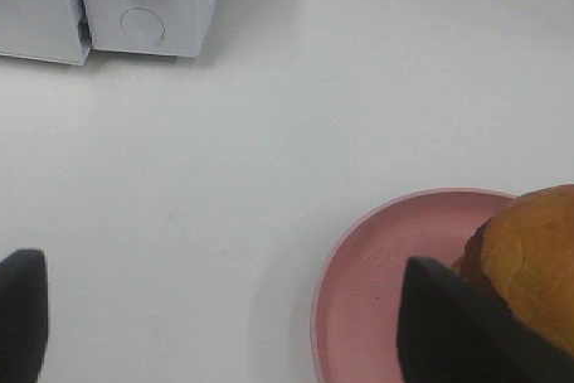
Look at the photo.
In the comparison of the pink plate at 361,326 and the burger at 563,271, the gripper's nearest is the burger.
